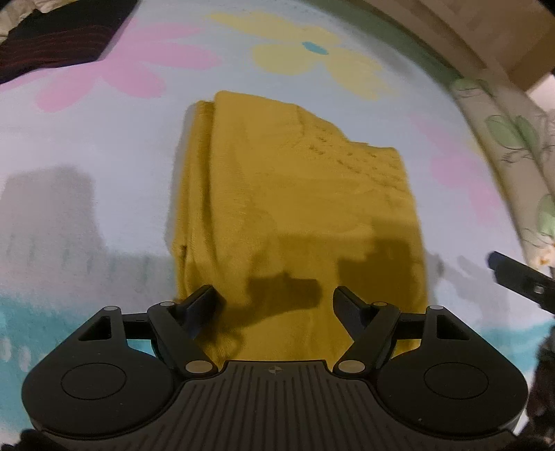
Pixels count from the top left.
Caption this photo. Black gripper over a folded mustard-yellow cloth
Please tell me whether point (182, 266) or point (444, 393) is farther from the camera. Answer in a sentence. I think point (182, 266).
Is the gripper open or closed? Partly open
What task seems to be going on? The gripper seems to be folding or handling a yellow cloth on a flowered surface.
